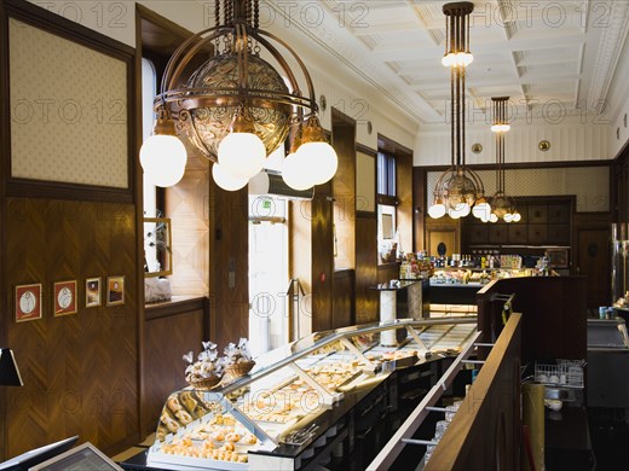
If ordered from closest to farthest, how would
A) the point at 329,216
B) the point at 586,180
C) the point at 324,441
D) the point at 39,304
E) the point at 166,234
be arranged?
the point at 324,441 → the point at 39,304 → the point at 166,234 → the point at 329,216 → the point at 586,180

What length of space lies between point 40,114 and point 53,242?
905 millimetres

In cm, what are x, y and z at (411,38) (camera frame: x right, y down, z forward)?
(137, -277, 924)

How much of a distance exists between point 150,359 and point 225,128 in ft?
13.8

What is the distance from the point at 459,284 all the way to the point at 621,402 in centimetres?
702

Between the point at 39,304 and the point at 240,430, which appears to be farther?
the point at 39,304

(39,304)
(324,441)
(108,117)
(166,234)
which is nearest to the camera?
(324,441)

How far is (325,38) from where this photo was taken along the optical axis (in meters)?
8.94

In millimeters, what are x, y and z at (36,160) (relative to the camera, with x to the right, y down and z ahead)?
(-1935, -527, 4627)

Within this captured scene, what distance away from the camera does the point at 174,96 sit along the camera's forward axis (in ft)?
7.46

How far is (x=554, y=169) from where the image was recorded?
16.0m

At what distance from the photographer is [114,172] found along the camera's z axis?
5.48m

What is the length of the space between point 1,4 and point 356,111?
27.0ft

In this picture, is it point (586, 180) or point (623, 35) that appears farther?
point (586, 180)

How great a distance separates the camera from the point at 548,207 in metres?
17.0

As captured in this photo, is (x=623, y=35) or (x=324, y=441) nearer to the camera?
(x=324, y=441)

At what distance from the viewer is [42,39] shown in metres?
4.67

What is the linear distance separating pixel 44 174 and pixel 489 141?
13564 mm

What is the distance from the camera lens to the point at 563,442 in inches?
160

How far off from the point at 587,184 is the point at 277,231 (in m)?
9.48

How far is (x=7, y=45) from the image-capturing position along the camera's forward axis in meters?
4.35

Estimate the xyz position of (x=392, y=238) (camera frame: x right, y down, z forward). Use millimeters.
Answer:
(1902, 73, 16074)

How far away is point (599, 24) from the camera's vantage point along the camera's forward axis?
28.4ft
